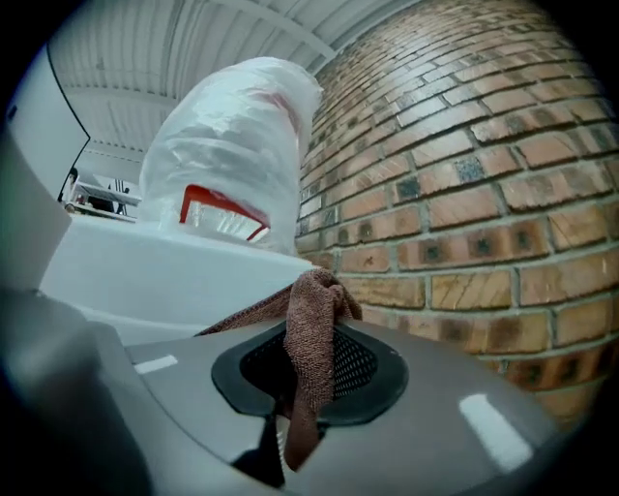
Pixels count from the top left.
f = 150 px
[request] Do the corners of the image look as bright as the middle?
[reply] No, the corners are dark, almost black.
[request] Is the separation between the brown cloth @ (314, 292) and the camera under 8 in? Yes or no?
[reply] yes
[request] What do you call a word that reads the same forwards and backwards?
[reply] A palindrome
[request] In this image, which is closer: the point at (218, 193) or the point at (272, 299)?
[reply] Looking at the point at (218, 193) and the point at (272, 299), what sits nearer the lens is the point at (272, 299).
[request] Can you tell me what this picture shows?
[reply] A wide-angle view looks up past a brown cloth draped over a dark opening in a grey surface, with a bulky item in clear plastic wrapping on a white surface behind it, next to a brick wall.
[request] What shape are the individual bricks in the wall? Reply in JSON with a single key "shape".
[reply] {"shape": "rectangular"}
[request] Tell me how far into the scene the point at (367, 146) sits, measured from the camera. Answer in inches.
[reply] The distance between the lens and the point at (367, 146) is 12.4 in.
